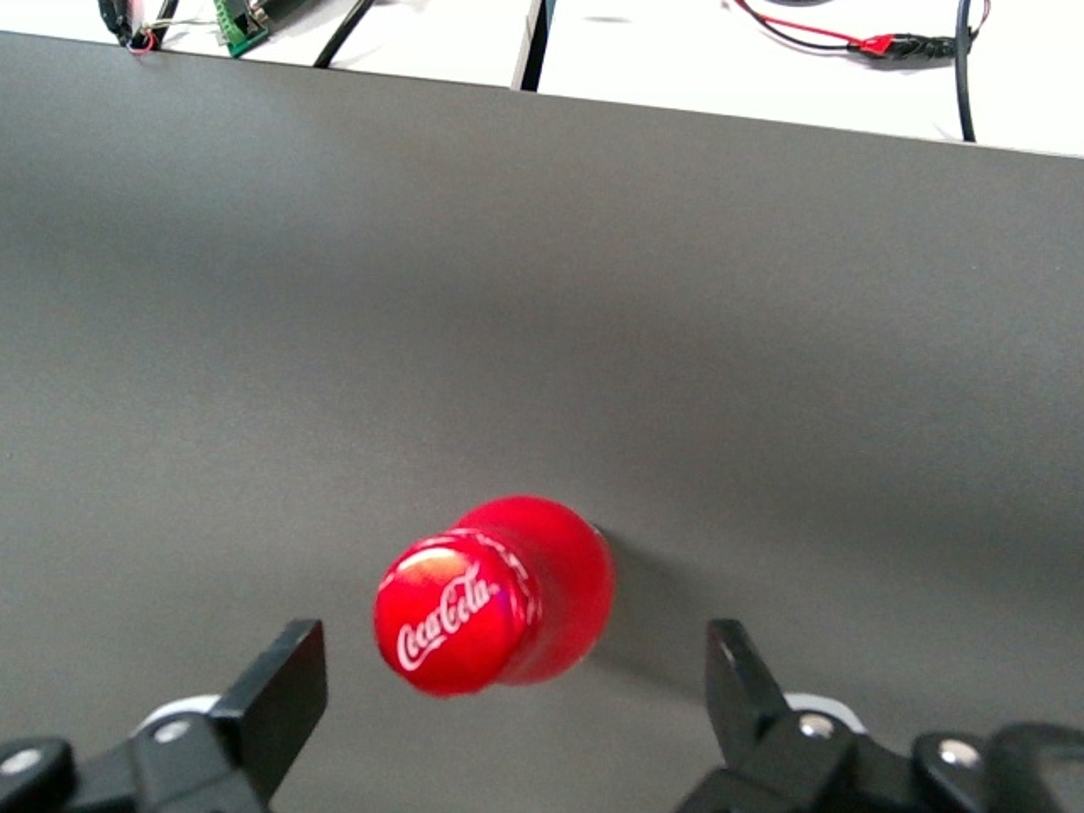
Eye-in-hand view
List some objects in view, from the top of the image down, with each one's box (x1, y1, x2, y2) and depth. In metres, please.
black cable: [955, 0, 976, 142]; 0.327 m
red and black cable: [733, 0, 991, 61]; 0.332 m
red Coca-Cola bottle: [374, 496, 615, 696]; 0.114 m

